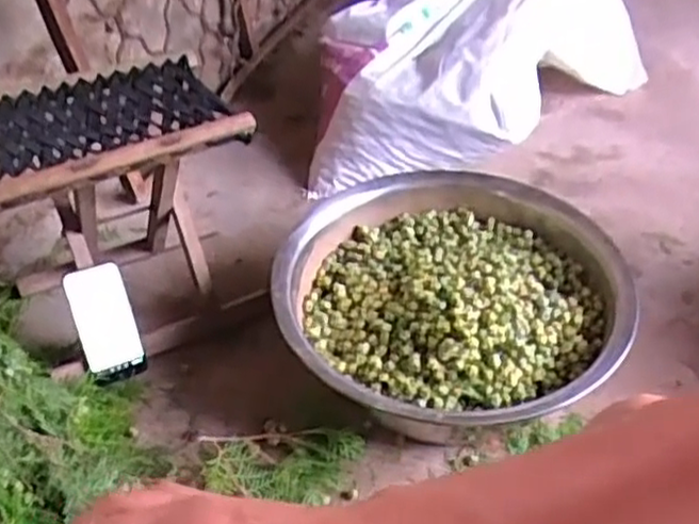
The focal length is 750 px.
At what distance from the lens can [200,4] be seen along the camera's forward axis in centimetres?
143.3

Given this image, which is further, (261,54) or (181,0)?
(261,54)

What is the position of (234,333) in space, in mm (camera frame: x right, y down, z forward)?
(-162, 102, 1060)

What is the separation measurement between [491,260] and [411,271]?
0.353 feet

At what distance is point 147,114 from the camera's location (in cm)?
91.4

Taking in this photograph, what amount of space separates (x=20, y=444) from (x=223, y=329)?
32.7 centimetres

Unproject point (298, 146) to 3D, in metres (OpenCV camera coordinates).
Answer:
(-0.092, -0.211, 1.367)

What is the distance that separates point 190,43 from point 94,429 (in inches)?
32.56

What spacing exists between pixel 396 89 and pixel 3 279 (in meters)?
0.67

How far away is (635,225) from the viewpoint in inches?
48.78

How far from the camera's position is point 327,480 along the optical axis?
0.89 meters

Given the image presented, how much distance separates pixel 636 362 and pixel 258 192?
2.225 ft

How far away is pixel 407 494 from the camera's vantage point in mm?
328

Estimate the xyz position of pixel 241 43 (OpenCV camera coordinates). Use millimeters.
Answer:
(-216, -436, 1492)

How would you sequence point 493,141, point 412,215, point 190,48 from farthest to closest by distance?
point 190,48 > point 493,141 > point 412,215

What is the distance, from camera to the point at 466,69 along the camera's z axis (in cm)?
120.1

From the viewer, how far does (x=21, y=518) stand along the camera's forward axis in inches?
28.80

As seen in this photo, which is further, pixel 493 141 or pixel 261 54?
pixel 261 54

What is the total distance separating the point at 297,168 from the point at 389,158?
0.671ft

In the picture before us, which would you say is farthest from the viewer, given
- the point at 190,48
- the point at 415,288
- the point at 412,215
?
the point at 190,48

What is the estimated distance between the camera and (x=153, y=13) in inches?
56.44

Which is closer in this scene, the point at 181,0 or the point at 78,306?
the point at 78,306

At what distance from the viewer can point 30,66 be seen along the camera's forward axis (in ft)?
3.86
